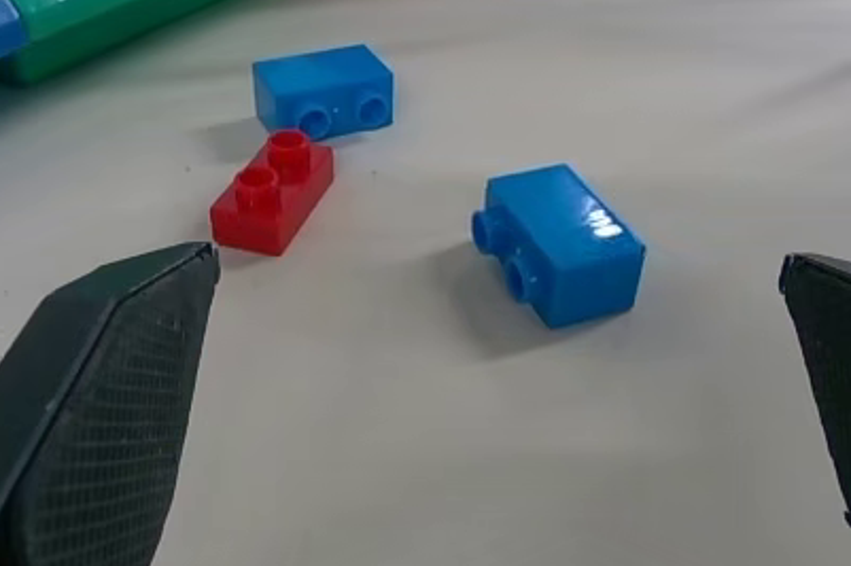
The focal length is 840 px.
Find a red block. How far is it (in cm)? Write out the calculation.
Position in the image: (259, 213)
Edges: (235, 247), (308, 141)
Apparent span = √((308 − 235)² + (247 − 141)²) = 129 px
Actual span ≈ 2.9 cm
Distance = focal length × actual span / apparent span = 840 × 2.9 / 129 = 18.9 cm
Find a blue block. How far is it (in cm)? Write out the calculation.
Position in the image: (569, 255)
Edges: (489, 180), (620, 311)
Apparent span = √((620 − 489)² + (311 − 180)²) = 185 px
Actual span ≈ 3.8 cm
Distance = focal length × actual span / apparent span = 840 × 3.8 / 185 = 17.3 cm
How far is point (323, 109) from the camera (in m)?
0.21
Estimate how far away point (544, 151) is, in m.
0.22
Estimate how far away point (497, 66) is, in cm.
25.5
